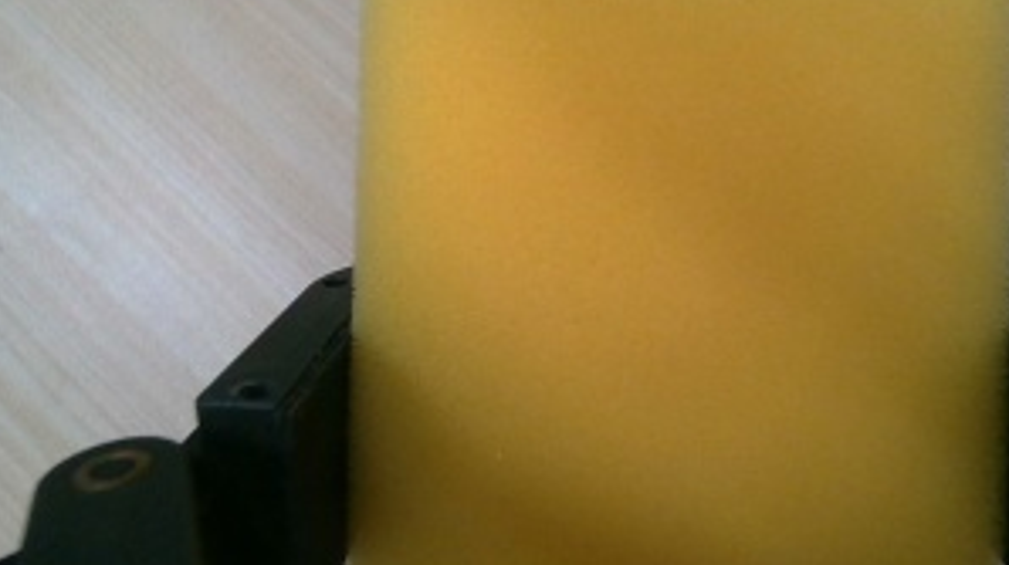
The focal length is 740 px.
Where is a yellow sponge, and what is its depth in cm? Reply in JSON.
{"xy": [685, 302], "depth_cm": 7.2}
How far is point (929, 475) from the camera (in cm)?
7.4
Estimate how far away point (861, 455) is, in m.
0.073
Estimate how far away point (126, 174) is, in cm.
20.0
